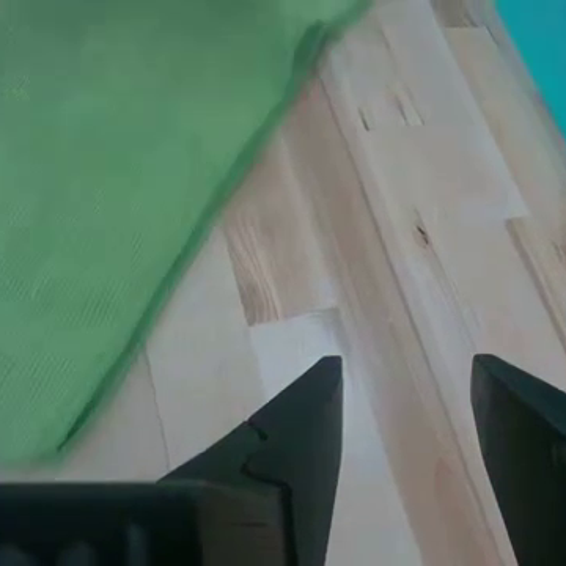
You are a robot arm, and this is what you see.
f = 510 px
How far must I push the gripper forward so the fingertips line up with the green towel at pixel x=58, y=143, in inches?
5.9 in.
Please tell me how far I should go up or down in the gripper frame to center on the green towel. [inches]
Up 1.4 in.
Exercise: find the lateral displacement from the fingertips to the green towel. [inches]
Left 5.9 in.
